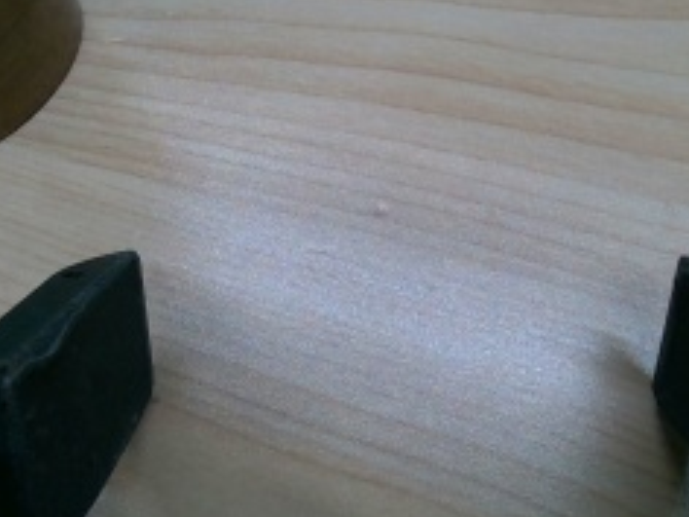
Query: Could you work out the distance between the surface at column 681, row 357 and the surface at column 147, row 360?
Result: Approximately 7.5 cm.
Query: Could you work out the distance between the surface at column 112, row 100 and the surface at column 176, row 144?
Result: Approximately 1.8 cm.
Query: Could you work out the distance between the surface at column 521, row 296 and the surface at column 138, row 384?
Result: Approximately 6.3 cm.
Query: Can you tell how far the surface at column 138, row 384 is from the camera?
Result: Approximately 8.7 cm.
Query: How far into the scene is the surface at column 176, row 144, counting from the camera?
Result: Approximately 12.3 cm.
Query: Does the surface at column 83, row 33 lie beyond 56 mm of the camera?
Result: Yes.
